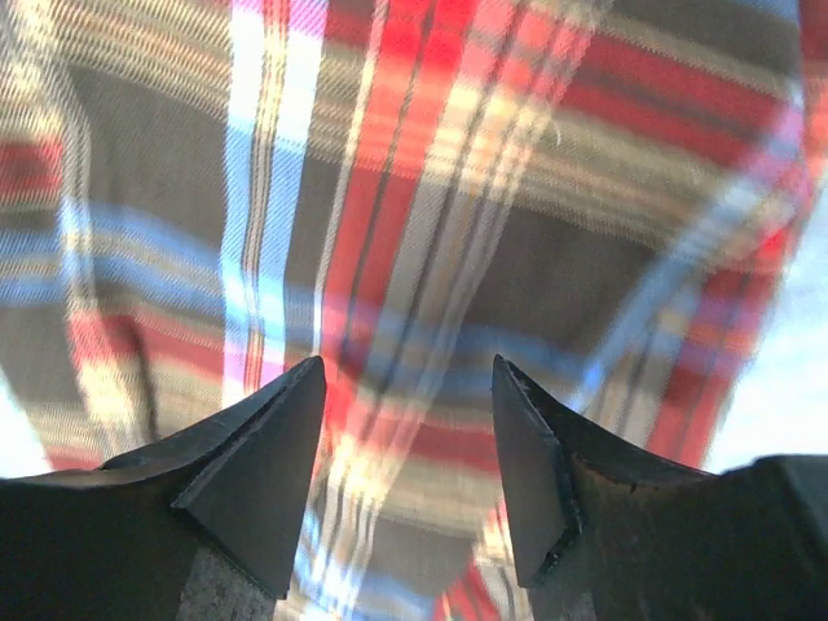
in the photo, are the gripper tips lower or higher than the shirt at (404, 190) Lower.
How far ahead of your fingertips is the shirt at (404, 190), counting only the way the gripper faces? 2.1 centimeters.
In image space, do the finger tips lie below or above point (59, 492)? Above.
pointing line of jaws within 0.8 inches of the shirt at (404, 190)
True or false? False.
